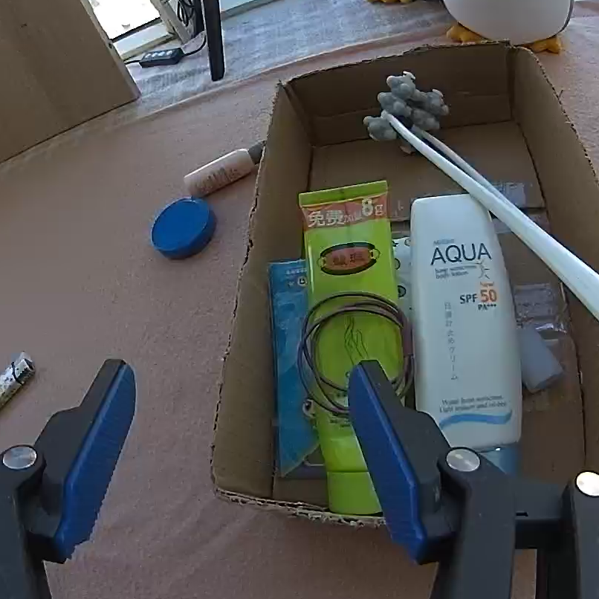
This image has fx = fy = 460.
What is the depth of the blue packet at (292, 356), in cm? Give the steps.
Real size ≈ 10.5 cm
Opposite edges: (289, 261), (296, 470)
Size in the image = sqrt((296 - 289)^2 + (470 - 261)^2) = 209 px
Distance = focal length * real size / size in the image = 460 * 10.5 / 209 = 23.1 cm
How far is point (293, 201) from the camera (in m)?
0.28
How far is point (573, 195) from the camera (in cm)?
18.7
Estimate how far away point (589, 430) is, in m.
0.15
